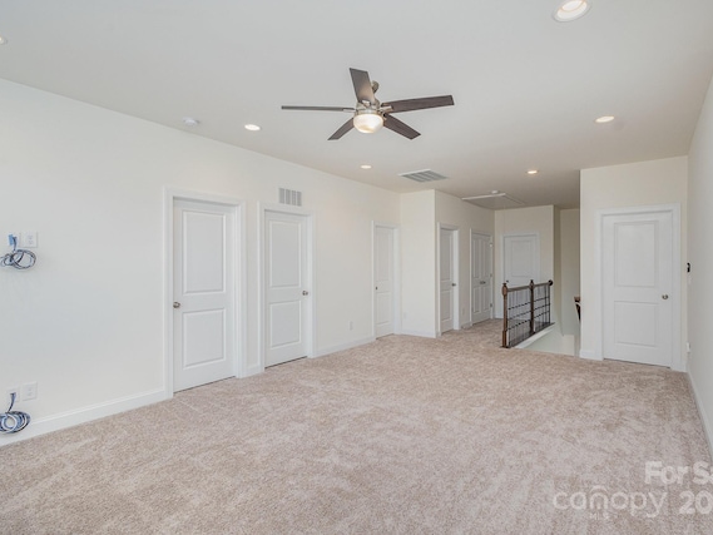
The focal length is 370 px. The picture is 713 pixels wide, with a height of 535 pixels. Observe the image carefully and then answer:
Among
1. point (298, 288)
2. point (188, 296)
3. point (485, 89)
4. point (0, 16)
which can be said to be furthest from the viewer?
point (298, 288)

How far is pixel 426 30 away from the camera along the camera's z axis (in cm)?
209

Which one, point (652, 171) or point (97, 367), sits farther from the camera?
point (652, 171)

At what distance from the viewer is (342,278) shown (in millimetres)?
5657

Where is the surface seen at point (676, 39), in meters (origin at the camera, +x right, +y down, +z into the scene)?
(1.90, -1.35, 2.09)

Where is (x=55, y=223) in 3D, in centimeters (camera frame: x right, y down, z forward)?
(-240, -35, 306)

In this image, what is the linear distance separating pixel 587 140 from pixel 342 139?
2.61m

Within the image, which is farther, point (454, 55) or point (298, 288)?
point (298, 288)

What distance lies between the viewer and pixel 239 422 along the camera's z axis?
10.2 ft

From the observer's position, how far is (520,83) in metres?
2.68

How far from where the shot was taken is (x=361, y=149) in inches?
167

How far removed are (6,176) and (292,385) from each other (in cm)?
298

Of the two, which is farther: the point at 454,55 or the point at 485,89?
the point at 485,89

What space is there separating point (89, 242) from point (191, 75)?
5.47 ft

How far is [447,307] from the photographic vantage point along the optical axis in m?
6.96

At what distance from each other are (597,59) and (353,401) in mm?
3315

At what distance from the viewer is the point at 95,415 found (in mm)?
3233

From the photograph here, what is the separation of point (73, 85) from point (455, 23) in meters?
2.84

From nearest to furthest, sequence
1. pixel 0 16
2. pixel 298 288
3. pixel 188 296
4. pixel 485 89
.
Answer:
pixel 0 16 < pixel 485 89 < pixel 188 296 < pixel 298 288

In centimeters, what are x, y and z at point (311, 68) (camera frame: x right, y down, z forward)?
(-30, -136, 252)

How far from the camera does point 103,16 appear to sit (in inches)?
82.0

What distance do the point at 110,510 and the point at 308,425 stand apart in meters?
1.36

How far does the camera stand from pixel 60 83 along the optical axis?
287cm
